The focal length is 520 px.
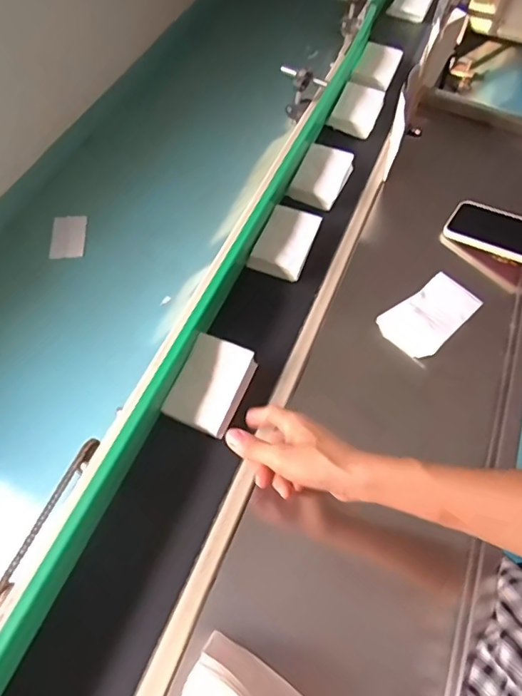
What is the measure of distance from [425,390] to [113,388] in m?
1.91

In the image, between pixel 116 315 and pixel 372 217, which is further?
pixel 116 315

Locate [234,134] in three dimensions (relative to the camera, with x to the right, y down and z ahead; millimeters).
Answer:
(-110, -903, 2178)

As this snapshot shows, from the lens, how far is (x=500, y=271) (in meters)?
0.74

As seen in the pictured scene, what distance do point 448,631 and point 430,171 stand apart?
693 millimetres

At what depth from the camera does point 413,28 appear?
110.4 cm

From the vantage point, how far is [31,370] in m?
2.15

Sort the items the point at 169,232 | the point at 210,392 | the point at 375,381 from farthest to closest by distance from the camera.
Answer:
the point at 169,232 → the point at 375,381 → the point at 210,392

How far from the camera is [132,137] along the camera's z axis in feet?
7.49

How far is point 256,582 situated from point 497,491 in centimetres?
77.2

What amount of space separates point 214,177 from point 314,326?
168.5cm

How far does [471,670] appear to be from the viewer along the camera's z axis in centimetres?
42.8

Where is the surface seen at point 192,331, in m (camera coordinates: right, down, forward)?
(-0.078, -0.018, 0.590)

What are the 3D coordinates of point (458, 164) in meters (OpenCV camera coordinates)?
(0.337, -0.312, 0.877)

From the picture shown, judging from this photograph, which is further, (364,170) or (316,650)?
(316,650)

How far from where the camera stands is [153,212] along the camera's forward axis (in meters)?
2.16

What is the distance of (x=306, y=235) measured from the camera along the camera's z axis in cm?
69.9

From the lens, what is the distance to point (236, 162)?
2141mm

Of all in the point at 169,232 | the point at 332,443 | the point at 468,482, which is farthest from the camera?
the point at 169,232

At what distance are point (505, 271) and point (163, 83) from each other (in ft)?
6.41

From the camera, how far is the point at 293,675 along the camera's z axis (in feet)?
3.35

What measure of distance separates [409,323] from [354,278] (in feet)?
0.98

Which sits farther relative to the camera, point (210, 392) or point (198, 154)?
point (198, 154)
